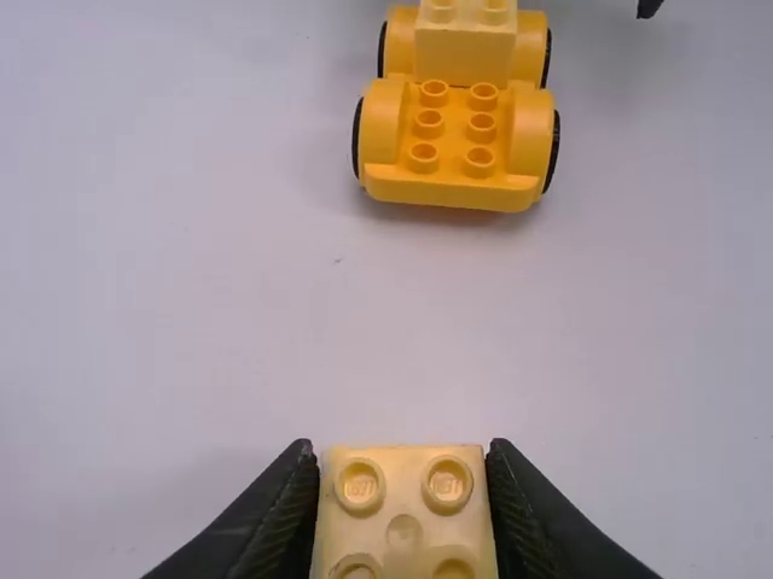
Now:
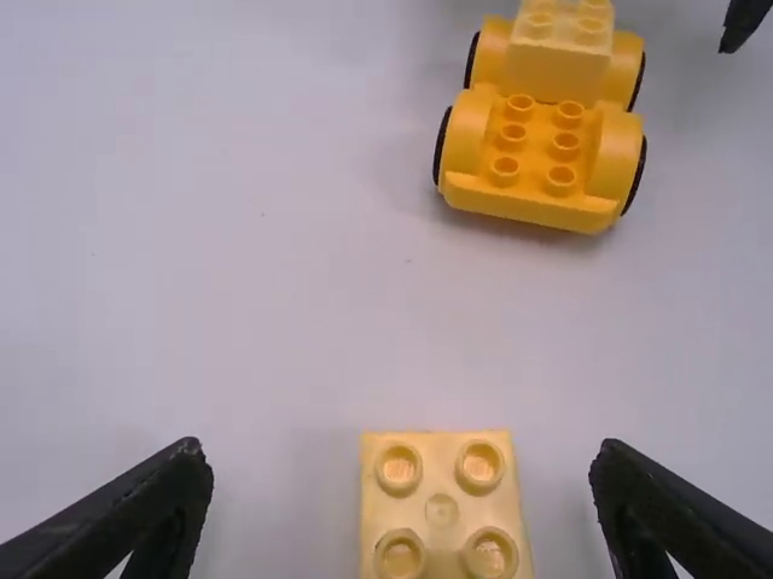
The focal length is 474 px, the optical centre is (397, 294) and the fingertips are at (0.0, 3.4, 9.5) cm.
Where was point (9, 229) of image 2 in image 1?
out of view
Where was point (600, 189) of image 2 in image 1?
[520, 167]
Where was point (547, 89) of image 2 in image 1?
[459, 73]
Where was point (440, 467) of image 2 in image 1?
[404, 485]
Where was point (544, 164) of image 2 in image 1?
[462, 147]
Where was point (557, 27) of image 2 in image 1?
[461, 9]
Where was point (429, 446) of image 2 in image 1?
[393, 463]
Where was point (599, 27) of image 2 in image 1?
[502, 5]
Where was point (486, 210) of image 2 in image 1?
[409, 199]
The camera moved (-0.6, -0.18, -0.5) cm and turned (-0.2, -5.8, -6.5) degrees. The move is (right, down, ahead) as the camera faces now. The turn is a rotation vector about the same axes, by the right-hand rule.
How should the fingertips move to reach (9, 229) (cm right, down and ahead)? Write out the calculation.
Same point in image 1: out of view, so can't triangulate
Estimated depth ≈ 16.2 cm
Right of the camera ≈ -13.5 cm
Down from the camera ≈ -2.2 cm
Offset = (right, down, depth) − fingertips = (-13.5, -2.2, 16.2) − (0.0, 3.4, 9.5) = (-13.5, -5.6, 6.7) cm
Would the fingertips close on that exact spot? no
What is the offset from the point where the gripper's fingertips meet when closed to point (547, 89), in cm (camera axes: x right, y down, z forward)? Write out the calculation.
Same point in image 1: (459, 73)
Lens distortion: small
With the camera's turn undone = (459, 73) rotated by (0.2, 5.8, 6.5) degrees = (534, 78)
Disparity in x = 534 − 547 = -13 px
Pixels from centre = 534 − 397 = 137 px
Depth = (focal length × move right − pixels from centre × move ahead) ÷ disparity = (474 × (-0.6) − 137 × (-0.5)) ÷ (-13) = (-284.4 − (-68.5)) ÷ (-13) = -215.9 ÷ (-13) = 16.6 cm
Right of the camera = (x − centre x) × depth ÷ focal length = (547 − 397) × 16.6 ÷ 474 = 5.3 cm
Down from the camera = (y − centre y) × depth ÷ focal length = (89 − 294) × 16.6 ÷ 474 = -7.2 cm
Offset = (right, down, depth) − fingertips = (5.3, -7.2, 16.6) − (0.0, 3.4, 9.5) = (5.3, -10.6, 7.1) cm
Would the fingertips close on that exact spot? no
